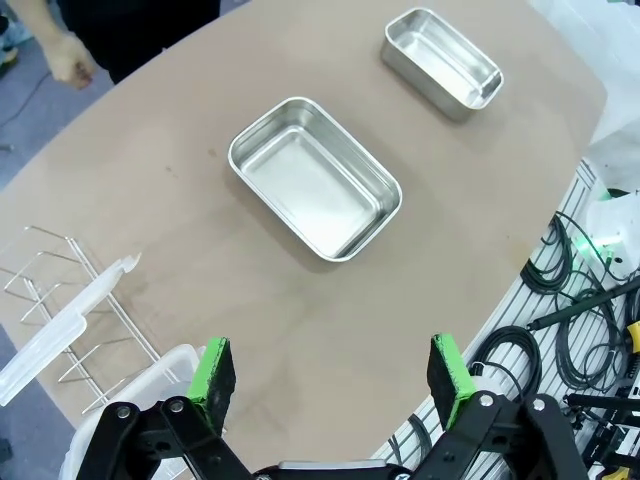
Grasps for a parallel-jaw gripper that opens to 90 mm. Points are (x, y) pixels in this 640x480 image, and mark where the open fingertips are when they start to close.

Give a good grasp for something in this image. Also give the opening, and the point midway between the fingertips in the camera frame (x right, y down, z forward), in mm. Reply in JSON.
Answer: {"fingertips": [[331, 164], [360, 139]], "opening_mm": 53, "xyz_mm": [33, -111, 434]}

